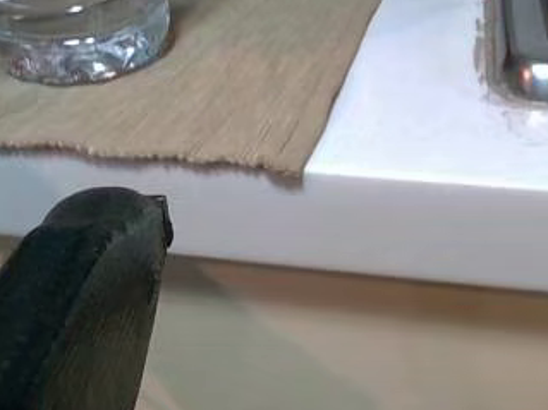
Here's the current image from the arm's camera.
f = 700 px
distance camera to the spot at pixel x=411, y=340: 23.4cm
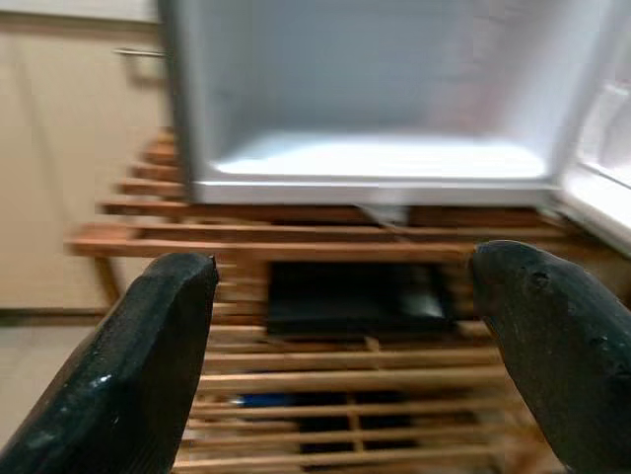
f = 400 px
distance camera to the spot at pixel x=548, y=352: 7.1cm
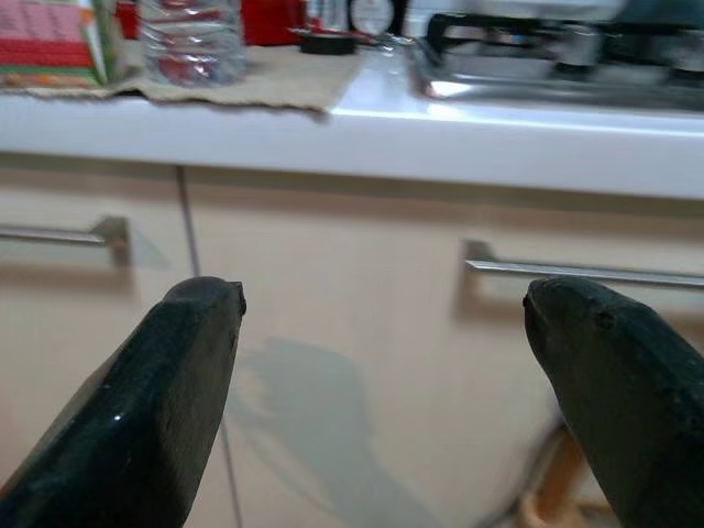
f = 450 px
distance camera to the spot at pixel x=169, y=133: 28.1cm
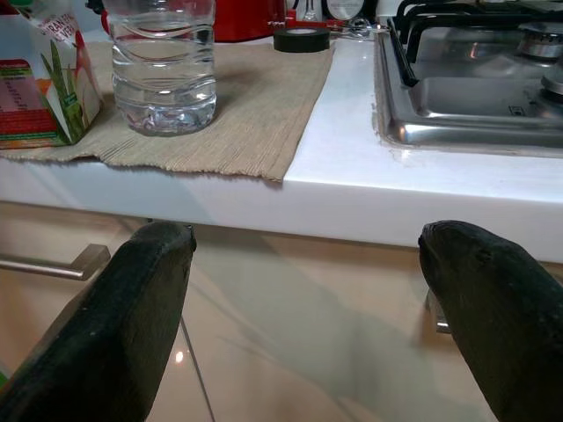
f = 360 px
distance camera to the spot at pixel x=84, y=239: 26.2cm
